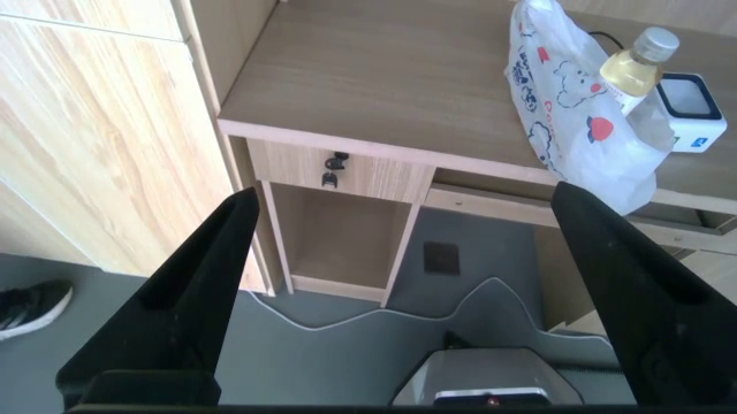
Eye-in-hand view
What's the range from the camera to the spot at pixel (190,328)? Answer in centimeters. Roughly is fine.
8 centimeters

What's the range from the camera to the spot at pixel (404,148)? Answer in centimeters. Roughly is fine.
52 centimeters

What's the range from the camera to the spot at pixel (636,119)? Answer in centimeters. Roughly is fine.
53 centimeters

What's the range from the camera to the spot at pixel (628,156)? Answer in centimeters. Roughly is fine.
41 centimeters

